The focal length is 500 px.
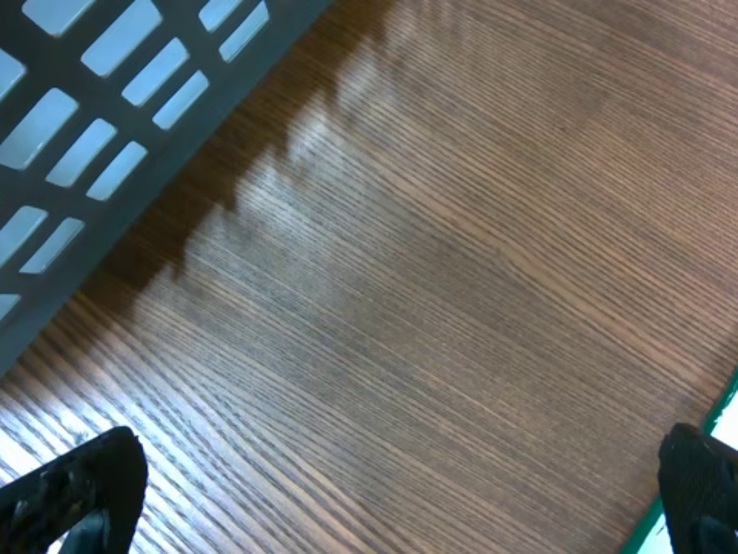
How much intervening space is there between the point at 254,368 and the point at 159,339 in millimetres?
48

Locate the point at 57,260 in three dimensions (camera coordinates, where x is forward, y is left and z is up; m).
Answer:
(0.214, 0.127, 0.007)

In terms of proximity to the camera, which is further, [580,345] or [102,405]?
[102,405]

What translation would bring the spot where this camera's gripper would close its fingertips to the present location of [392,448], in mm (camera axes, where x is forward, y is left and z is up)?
(127, -5, -42)

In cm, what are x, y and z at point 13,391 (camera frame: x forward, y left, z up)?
(24.5, 16.6, -5.4)

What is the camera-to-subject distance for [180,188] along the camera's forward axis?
0.250 m

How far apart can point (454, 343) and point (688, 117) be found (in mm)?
156

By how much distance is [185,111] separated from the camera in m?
0.211

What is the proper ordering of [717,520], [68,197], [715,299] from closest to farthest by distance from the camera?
[717,520] → [68,197] → [715,299]

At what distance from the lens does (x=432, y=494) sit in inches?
8.54

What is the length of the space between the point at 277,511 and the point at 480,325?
12.2cm

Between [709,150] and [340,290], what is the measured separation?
0.187 m

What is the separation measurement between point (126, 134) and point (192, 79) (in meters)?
0.040

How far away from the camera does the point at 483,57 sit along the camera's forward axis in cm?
24.3

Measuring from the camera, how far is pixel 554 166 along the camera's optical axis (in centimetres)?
23.1

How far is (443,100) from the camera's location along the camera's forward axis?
24.2 centimetres

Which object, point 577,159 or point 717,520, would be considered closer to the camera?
point 717,520

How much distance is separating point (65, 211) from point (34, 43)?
7.1cm

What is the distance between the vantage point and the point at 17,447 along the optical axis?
0.241 m

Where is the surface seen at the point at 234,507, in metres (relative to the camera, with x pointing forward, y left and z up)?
(0.226, 0.059, -0.102)

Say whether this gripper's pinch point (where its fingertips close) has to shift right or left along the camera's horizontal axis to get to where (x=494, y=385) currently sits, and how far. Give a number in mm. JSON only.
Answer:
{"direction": "right", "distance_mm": 50}

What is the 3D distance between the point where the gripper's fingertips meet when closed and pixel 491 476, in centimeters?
14.0

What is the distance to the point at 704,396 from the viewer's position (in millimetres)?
209

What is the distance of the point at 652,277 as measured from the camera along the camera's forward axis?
21.9cm

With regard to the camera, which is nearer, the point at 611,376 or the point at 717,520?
the point at 717,520

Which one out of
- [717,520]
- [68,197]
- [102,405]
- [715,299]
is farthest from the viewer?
[102,405]

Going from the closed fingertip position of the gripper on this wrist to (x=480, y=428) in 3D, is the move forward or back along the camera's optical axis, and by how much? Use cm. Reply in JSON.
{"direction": "forward", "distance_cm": 12.3}
